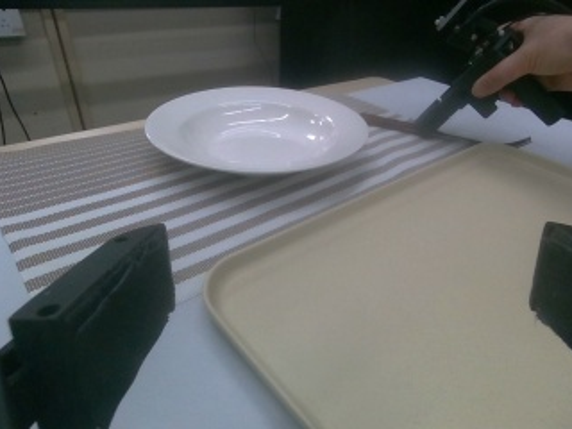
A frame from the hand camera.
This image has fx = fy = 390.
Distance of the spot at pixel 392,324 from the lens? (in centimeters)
About 21.9 cm.
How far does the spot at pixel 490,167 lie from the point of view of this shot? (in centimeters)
About 39.1 cm.
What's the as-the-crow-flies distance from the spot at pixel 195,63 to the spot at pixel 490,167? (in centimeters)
About 147.5 cm.
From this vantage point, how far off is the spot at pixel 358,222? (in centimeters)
About 30.1 cm.
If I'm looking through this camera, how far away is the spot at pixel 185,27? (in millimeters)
About 1530 mm.
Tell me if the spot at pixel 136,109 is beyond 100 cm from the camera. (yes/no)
Yes.
